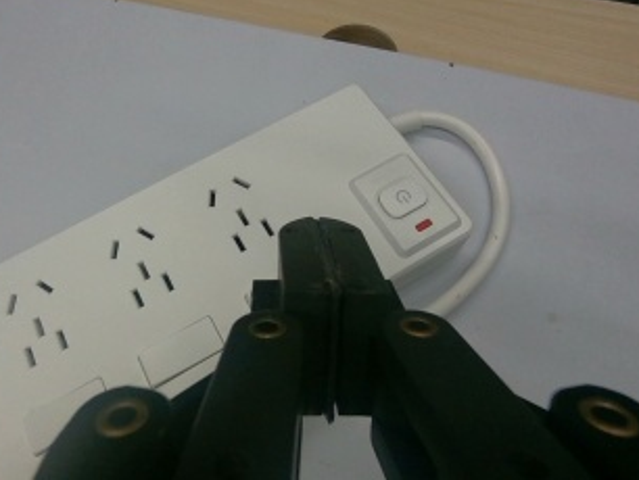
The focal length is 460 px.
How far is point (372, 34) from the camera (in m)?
0.277
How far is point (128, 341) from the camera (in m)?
0.166
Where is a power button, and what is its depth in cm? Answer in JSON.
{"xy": [406, 195], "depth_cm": 17.8}
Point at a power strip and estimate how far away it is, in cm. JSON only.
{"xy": [107, 309], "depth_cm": 17.1}
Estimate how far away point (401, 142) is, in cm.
19.0
